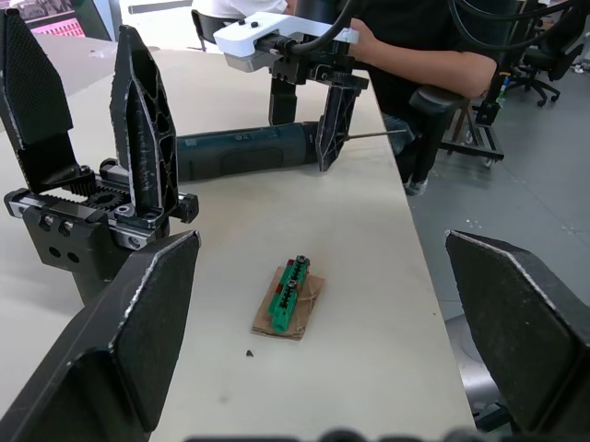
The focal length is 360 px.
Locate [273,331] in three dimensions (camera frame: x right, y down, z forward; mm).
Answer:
(-10, 61, 192)

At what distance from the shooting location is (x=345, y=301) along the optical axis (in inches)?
8.54

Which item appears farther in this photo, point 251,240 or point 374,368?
point 251,240

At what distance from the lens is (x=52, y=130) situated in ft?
0.545

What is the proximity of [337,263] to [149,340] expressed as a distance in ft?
0.603

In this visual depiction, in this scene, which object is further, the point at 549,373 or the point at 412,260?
the point at 412,260

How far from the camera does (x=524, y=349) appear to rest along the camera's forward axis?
0.069m

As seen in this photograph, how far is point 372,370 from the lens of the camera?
0.181m

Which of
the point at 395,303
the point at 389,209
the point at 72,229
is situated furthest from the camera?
the point at 389,209

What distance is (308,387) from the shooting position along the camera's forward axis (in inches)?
6.77

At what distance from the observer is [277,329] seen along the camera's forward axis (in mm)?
190

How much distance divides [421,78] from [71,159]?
2.542 feet

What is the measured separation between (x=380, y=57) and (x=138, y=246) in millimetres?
771

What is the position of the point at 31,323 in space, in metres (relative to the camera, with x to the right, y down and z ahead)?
(-0.136, 0.056, 0.188)

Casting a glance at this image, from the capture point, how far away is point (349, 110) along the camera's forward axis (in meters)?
0.318

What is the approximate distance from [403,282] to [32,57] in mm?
224

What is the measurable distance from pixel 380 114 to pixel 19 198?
1.384 ft

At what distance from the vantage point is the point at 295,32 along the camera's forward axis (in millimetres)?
285

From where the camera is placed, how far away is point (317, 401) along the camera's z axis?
0.167 m

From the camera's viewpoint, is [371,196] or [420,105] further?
[420,105]

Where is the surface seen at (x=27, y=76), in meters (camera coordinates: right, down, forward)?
(-0.108, -0.057, 0.148)

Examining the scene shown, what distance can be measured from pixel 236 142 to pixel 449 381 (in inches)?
9.18

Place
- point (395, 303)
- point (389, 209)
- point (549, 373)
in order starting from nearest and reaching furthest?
1. point (549, 373)
2. point (395, 303)
3. point (389, 209)
